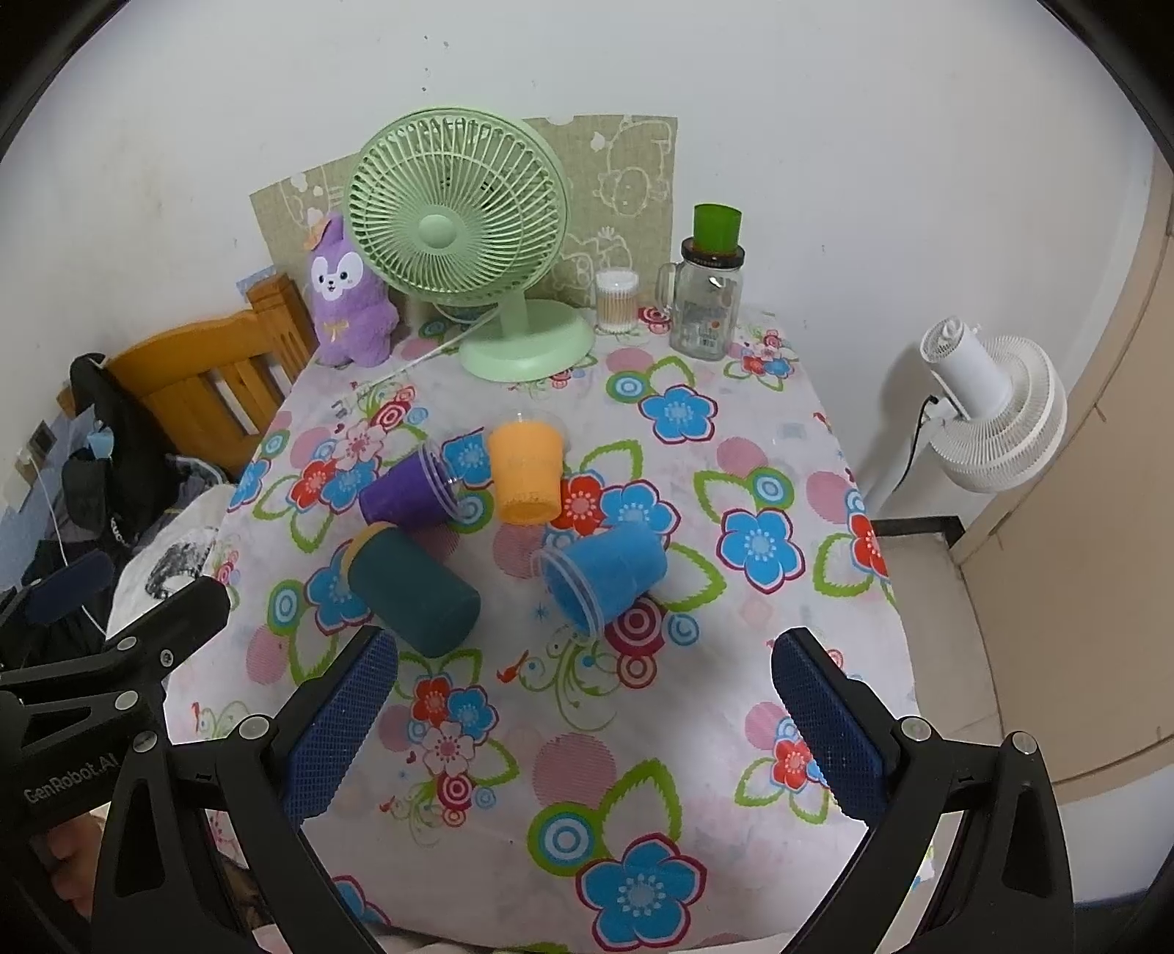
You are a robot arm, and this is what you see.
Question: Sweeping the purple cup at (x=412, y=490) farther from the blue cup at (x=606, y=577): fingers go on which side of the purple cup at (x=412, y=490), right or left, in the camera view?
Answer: Right.

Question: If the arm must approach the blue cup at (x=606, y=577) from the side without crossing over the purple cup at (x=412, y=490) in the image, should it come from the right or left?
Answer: Right.

